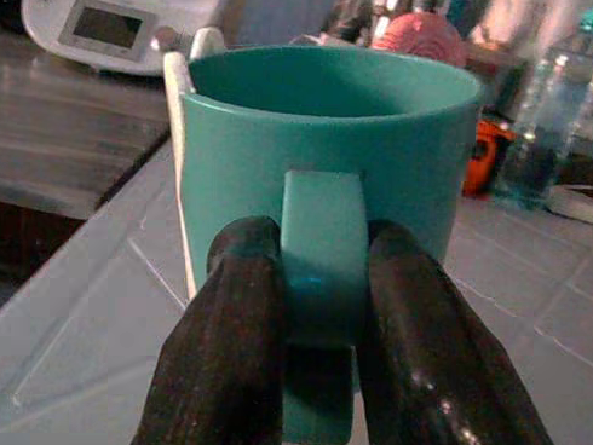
(1) Estimate the distance from the camera to the spot at pixel (x=96, y=254).
Solution: 28.8 cm.
(2) How far is the spot at pixel (x=507, y=312) from me, looking through this camera?
Solution: 35.8 cm.
(3) For this image, determine the depth of the spot at pixel (x=533, y=151).
Solution: 58.9 cm.
(4) How far would I have to move to get from the spot at pixel (x=431, y=44) to the spot at pixel (x=150, y=225) in a straight line?
Solution: 42.3 cm.
(5) If you measured straight from the spot at pixel (x=533, y=151) to the spot at pixel (x=96, y=254) with a ruler, what would you get?
Solution: 50.6 cm.
(6) dist the spot at pixel (x=345, y=227) to the spot at pixel (x=286, y=122)?
Solution: 2.5 cm.
(7) Depth reading at the spot at pixel (x=150, y=225)?
Solution: 33.8 cm.
